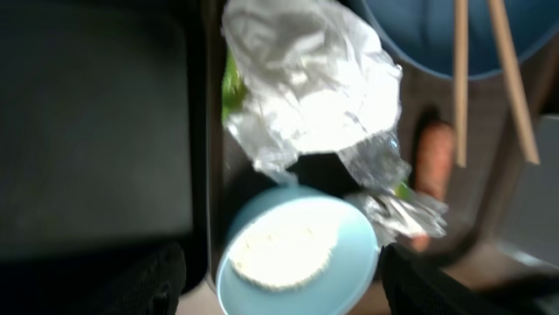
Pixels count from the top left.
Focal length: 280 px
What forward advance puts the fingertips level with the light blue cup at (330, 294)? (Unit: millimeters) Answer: About 94 mm, forward only.
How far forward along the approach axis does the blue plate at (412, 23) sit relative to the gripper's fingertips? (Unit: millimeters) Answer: Close to 164 mm.
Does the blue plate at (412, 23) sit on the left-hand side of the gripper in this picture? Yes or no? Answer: no
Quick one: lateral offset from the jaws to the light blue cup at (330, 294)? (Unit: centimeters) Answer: 4.2 cm to the right, more or less.
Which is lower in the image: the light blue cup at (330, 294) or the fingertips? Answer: The light blue cup at (330, 294) is lower in the image.
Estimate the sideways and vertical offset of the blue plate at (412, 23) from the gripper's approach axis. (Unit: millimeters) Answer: The gripper should go 99 mm to the right and 70 mm up.
